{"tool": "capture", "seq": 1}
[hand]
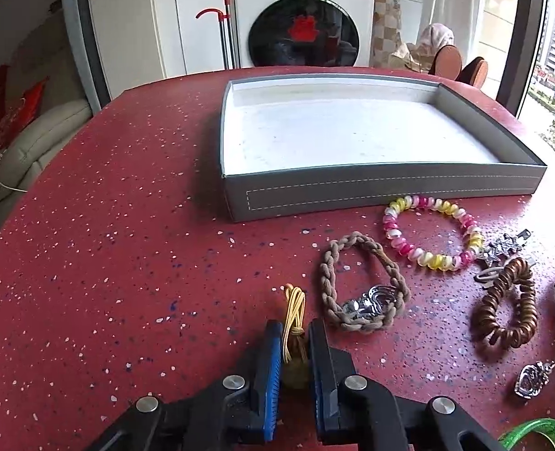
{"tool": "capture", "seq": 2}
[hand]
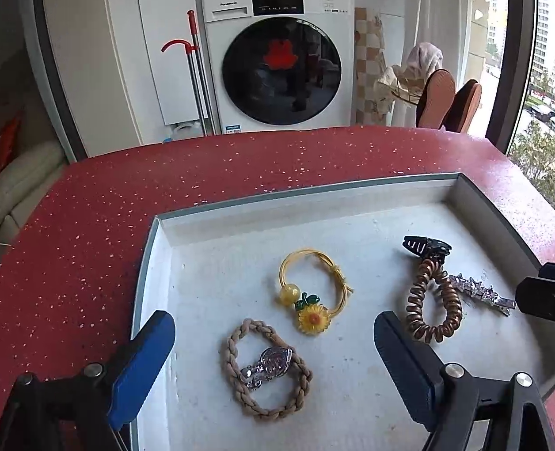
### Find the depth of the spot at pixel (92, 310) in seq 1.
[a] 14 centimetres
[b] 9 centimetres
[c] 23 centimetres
[a]

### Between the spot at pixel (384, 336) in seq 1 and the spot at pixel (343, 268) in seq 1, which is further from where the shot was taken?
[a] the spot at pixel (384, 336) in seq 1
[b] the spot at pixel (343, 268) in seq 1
[b]

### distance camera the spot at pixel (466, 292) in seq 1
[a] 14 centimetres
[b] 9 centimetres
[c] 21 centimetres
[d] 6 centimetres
[a]

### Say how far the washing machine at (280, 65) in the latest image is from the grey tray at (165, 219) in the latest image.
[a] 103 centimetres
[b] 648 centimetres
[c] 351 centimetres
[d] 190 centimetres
[a]

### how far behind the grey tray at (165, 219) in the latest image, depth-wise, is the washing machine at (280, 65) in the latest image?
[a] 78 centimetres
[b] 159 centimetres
[a]

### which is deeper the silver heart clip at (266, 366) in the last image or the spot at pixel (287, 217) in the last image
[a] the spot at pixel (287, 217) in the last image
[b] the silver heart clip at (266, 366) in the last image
[a]

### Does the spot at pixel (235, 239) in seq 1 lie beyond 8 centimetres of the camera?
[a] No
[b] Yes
[b]

